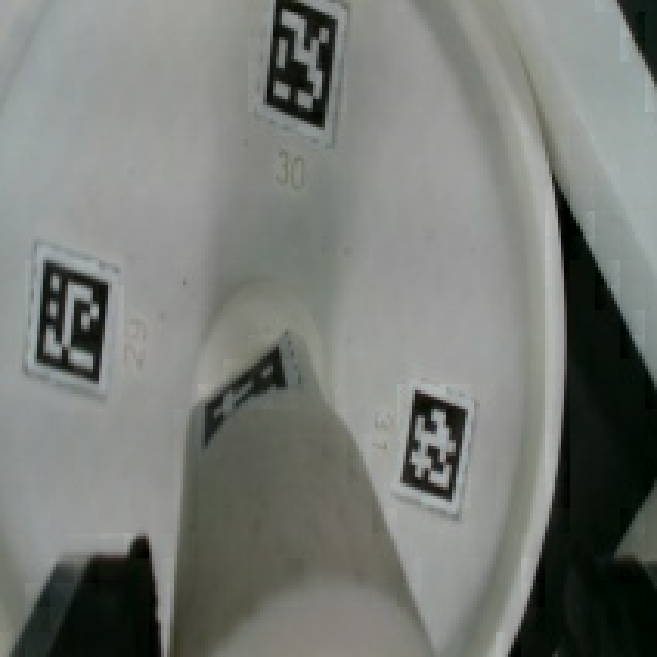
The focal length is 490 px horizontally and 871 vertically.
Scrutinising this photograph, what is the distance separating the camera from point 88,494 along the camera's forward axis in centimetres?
16.2

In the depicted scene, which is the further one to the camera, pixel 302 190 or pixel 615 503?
pixel 615 503

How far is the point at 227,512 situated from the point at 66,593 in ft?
0.077

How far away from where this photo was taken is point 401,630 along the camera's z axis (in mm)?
64

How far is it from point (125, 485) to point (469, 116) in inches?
5.22

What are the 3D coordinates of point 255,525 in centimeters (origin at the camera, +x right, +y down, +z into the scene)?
(-1.1, 1.6, 7.1)

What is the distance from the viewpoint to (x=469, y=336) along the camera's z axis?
0.170 metres

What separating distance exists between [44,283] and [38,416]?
0.081 feet

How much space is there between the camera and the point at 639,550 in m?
0.182

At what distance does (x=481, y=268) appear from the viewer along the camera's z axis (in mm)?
168

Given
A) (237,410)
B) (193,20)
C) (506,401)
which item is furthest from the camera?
(506,401)

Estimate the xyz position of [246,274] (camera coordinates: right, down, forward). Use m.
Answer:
(-0.027, -0.010, 0.161)

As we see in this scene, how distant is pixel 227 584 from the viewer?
6.6 cm

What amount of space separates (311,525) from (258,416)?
0.082ft

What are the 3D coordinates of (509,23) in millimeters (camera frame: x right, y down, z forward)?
(55, -52, 150)

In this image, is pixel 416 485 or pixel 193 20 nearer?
pixel 193 20

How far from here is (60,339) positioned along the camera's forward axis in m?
0.156

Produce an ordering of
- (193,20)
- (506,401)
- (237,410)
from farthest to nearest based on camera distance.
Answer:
(506,401) > (193,20) > (237,410)

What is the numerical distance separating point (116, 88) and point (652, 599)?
0.151 m

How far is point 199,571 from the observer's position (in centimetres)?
7.3

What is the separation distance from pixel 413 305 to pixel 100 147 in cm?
10.4

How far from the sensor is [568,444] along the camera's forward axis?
0.602 feet

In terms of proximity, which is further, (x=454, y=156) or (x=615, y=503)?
(x=615, y=503)
